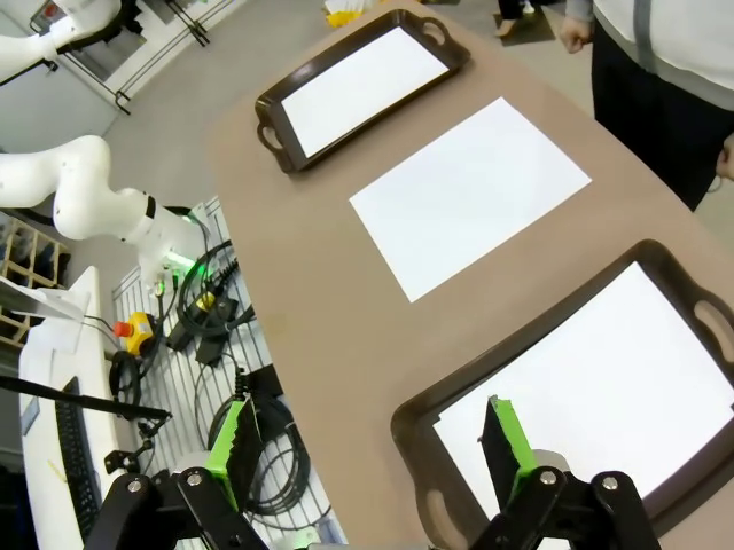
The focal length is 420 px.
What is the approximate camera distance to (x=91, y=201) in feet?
2.10

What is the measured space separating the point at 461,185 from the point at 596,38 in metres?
0.45

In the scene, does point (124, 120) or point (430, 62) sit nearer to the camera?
point (430, 62)

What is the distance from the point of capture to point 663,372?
0.37 m

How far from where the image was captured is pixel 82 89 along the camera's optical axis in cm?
308.4

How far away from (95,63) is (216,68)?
161.0cm

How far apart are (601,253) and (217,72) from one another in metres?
3.16

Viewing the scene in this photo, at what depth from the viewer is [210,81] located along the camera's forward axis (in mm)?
2720

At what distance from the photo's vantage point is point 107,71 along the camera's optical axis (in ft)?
10.32

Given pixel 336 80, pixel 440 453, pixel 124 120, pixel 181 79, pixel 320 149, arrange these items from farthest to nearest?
1. pixel 124 120
2. pixel 181 79
3. pixel 336 80
4. pixel 320 149
5. pixel 440 453

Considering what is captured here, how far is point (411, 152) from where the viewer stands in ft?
2.04

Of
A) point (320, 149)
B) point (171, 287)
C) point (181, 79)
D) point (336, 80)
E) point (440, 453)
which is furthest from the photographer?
point (181, 79)

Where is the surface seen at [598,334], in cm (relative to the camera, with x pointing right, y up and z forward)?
(25.8, -5.3, 41.8)

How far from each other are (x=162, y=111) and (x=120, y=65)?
113.9 centimetres

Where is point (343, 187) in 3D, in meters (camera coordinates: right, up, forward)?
(-0.042, 0.161, 0.651)

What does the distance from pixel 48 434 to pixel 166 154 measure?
2.23m

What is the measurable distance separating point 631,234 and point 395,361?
34.3cm

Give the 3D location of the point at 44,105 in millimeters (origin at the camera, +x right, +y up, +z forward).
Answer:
(-3299, 1840, 2934)

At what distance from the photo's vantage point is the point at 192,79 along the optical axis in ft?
9.53

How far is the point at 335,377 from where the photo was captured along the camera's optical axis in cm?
53.6

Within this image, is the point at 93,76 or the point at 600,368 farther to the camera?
the point at 93,76

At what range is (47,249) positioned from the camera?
9.116 ft

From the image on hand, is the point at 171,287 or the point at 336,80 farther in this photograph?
the point at 171,287
